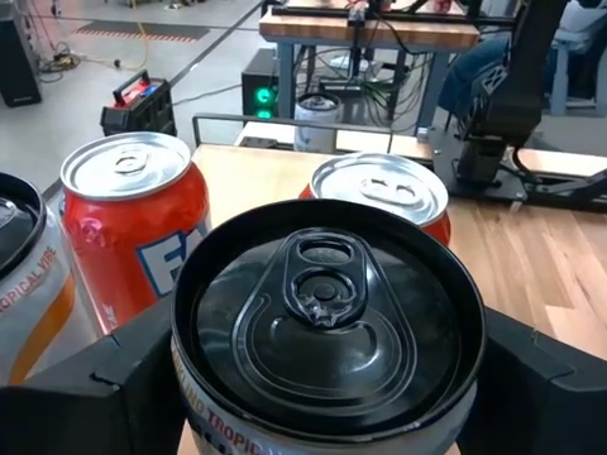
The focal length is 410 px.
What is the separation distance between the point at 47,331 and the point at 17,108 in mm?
3591

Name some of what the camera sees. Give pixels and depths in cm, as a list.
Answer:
- upright silver can [328,335]: 7.0 cm

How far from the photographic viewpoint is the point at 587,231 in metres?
0.596

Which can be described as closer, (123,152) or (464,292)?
(464,292)

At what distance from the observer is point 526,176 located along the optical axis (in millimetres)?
657

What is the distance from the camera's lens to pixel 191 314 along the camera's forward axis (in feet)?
0.249

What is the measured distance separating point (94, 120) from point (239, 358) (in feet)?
10.374

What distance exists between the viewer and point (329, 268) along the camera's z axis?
8.0 cm

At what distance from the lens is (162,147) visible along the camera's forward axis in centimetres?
18.4

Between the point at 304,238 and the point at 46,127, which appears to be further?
the point at 46,127

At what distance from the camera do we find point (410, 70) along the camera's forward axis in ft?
9.260

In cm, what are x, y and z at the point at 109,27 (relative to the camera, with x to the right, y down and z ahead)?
(-226.8, -234.3, 461.6)

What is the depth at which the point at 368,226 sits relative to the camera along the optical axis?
0.300 feet

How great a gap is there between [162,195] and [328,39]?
5.100 feet

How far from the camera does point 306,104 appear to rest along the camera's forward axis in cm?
52.1

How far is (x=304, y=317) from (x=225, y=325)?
0.014 m

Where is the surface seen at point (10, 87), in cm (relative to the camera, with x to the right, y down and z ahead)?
(-216.8, -103.7, 286.3)

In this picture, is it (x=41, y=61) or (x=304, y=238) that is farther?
(x=41, y=61)
